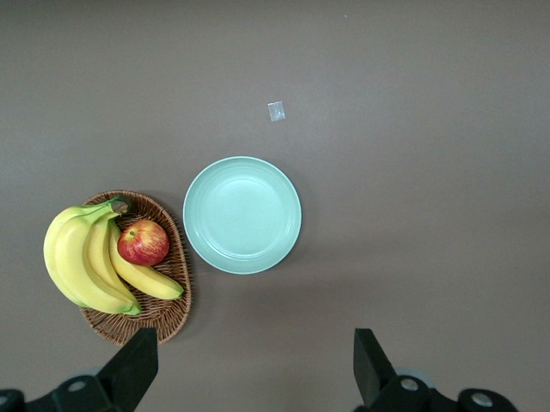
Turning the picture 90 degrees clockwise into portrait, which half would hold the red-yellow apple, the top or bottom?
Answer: Top
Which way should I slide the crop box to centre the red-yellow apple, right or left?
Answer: Left
